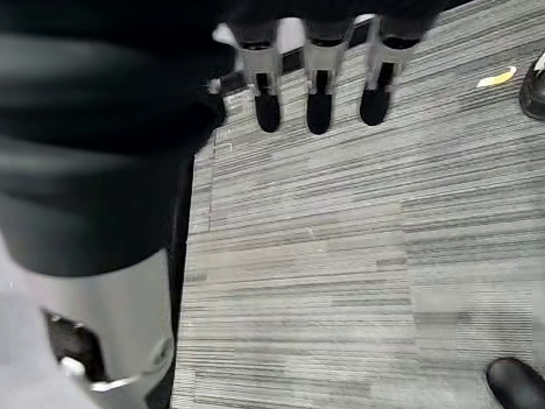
**Question:** How much extra distance from the camera does the point at (430, 369) have compared with the point at (267, 110) (cm)?
**Answer:** 37.1

**Question:** What is the distance between the camera and the point at (204, 277) (cm)?
**Answer:** 87.2

**Question:** I'd like the distance from the camera to the point at (185, 233). Answer in cm.
**Answer:** 94.1

**Question:** How far is the point at (450, 341) from me, looking through this camera (cm)?
**Answer:** 55.9

**Question:** distance from camera to the point at (521, 68) (cm)?
**Answer:** 60.6

**Question:** how far away is the point at (309, 163) from the camera in this shot
Answer in cm.
**Answer:** 79.0

